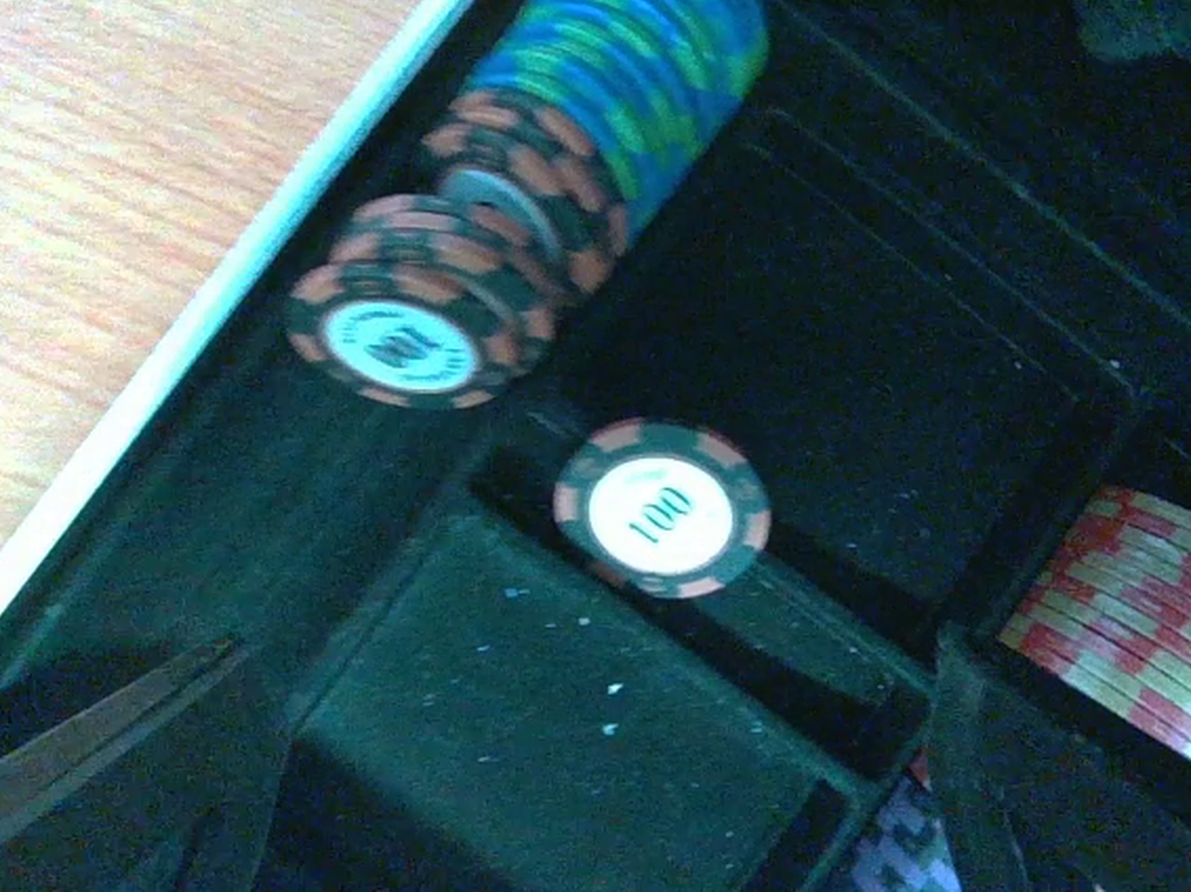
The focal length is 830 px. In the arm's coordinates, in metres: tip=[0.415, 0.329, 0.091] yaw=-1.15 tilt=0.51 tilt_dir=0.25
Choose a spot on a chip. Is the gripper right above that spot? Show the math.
Chip: pixel (659, 501)
Going straight down, the gripper lands at: (573, 578)
Gap right in the picture ≈ 0.015 m
Gap up in the picture ≈ 0.015 m
Picture right, in the arm's axes = (cos(yaw), sin(yaw)) = (cos(-1.15), sin(-1.15)) = (0.408, -0.913)
Picture up, in the arm's axes = (-sin(yaw), cos(yaw)) = (0.913, 0.408)
Move = gap right × picture right + gap up × picture up = 0.015 × (0.408, -0.913) + 0.015 × (0.913, 0.408) = (0.020, -0.008) m
Goal = tip + move = (0.415, 0.329) + (0.020, -0.008) = (0.435, 0.321) m
Distance to move = √(0.020² + (-0.008)²) = 0.022 m
Lined up (within 0.02 m)? 0.022 ≥ 0.02, so no
